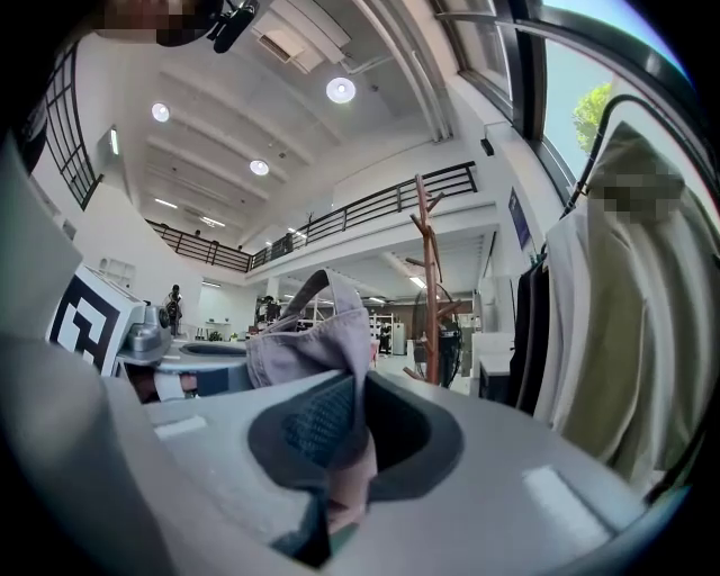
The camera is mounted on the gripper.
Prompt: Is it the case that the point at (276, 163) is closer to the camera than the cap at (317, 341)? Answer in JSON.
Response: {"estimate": false}

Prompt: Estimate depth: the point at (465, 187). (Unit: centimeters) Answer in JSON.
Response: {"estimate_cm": 223.8}

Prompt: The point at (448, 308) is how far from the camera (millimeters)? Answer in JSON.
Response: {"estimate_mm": 467}

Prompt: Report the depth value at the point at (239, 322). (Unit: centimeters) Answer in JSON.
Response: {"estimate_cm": 559.5}

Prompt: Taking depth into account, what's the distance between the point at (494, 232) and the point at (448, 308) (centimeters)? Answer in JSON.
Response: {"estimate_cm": 249.0}

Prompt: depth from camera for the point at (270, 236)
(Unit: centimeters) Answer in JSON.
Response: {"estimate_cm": 519.2}

